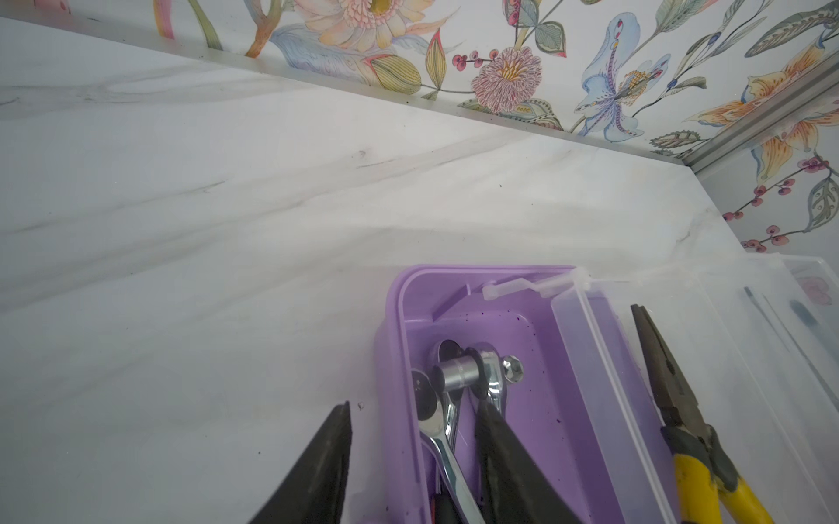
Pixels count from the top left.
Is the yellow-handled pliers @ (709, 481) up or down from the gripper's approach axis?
It's down.
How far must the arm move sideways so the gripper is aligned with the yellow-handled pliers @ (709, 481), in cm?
Looks like 14.2 cm right.
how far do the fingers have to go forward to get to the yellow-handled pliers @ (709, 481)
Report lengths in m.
0.017 m in the pointing direction.
